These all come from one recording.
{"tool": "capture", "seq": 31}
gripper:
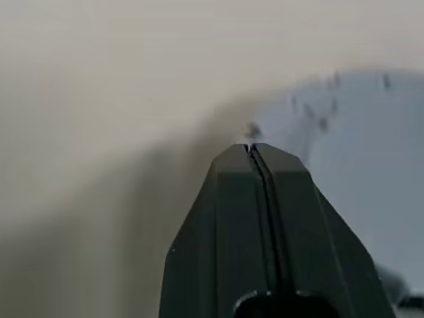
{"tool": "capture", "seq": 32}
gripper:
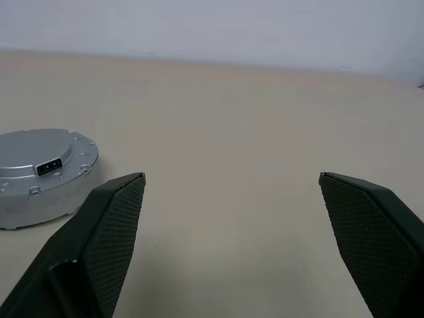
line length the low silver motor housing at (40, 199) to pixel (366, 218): 17.8 cm.
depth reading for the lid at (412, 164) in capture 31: 10.2 cm.
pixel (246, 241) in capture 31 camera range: 6.3 cm.
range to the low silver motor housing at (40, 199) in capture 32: 16.4 cm.
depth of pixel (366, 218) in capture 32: 7.2 cm.
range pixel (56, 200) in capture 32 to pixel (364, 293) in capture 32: 17.6 cm.
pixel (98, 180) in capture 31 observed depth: 12.7 cm.
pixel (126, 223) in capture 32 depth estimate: 8.0 cm.
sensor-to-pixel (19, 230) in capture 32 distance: 17.6 cm.
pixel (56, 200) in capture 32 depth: 17.1 cm.
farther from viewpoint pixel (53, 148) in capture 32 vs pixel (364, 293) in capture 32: Pixel (53, 148) in capture 32.
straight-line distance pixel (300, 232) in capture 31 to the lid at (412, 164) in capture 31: 5.2 cm.
